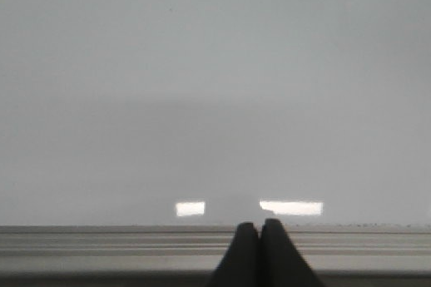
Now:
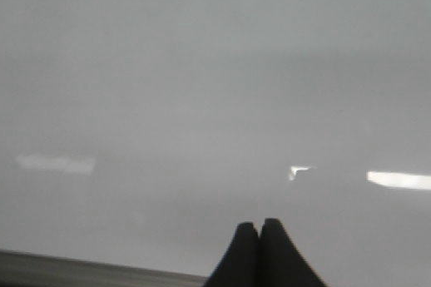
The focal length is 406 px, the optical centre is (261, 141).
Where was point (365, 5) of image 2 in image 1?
out of view
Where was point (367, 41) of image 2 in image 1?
out of view
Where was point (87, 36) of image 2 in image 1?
out of view
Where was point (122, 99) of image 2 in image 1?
out of view
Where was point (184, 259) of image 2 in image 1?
out of view
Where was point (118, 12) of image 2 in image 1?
out of view
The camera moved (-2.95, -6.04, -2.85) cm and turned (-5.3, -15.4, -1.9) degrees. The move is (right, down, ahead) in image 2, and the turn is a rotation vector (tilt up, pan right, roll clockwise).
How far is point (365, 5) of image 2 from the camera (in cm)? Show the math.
Match in image 1: out of view, so can't triangulate
Depth by eye ≈ 21.0 cm
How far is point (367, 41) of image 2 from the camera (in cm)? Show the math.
Match in image 1: out of view, so can't triangulate
Depth by eye ≈ 21.0 cm
